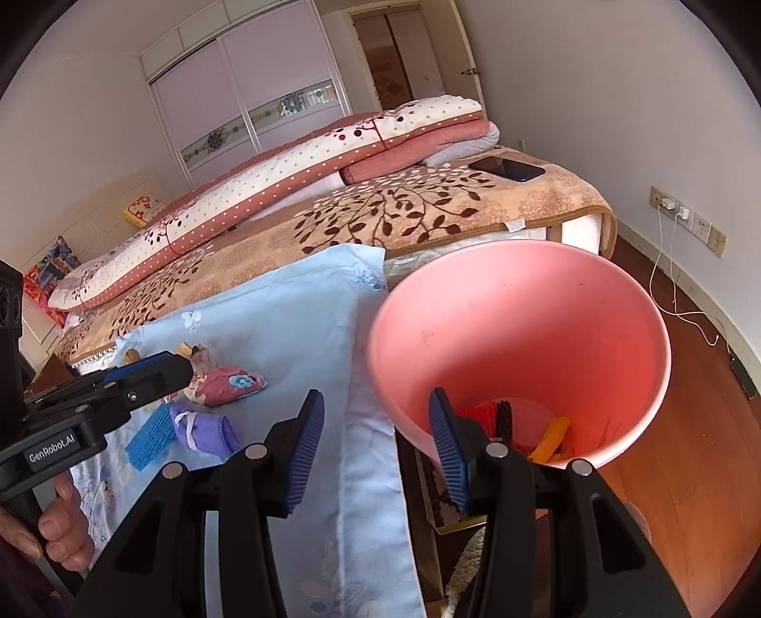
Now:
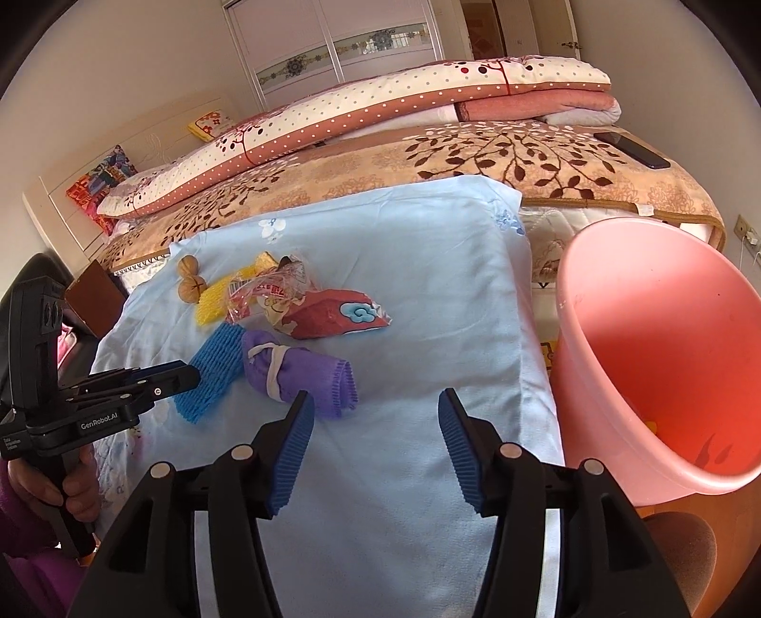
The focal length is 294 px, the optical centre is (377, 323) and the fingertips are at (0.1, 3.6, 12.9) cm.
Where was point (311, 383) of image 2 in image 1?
[211, 436]
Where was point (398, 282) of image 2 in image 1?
[275, 352]
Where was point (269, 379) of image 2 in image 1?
[188, 436]
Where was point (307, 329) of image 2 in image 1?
[212, 399]
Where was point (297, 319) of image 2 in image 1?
[205, 392]
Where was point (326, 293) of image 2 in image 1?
[219, 370]
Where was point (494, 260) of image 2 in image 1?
[342, 320]
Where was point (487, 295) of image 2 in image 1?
[332, 351]
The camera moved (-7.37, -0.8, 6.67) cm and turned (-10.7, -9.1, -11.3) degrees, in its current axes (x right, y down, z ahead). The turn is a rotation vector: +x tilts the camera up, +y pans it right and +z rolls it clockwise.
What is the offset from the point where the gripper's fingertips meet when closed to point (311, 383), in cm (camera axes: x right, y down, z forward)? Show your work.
Same point in image 1: (211, 436)
Lens distortion: too large to triangulate
Depth by eye: about 15.0 cm
Right of the camera: about -3.5 cm
Down from the camera: about 3.2 cm
Offset = (right, down, depth) - fingertips = (-3.5, 3.2, 15.0) - (0.1, 3.6, 12.9) = (-3.6, -0.4, 2.1) cm
Between the fingers? no
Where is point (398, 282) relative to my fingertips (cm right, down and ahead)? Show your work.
Same point in image 1: (275, 352)
Lens distortion: too large to triangulate
Depth by eye: about 23.4 cm
Right of the camera = (x - centre x) * depth / focal length = (398 - 377) * 23.4 / 294 = 1.7 cm
Down from the camera = (y - centre y) * depth / focal length = (282 - 323) * 23.4 / 294 = -3.3 cm
Offset = (right, down, depth) - fingertips = (1.7, -3.3, 23.4) - (0.1, 3.6, 12.9) = (1.6, -6.9, 10.5) cm
Between the fingers? no
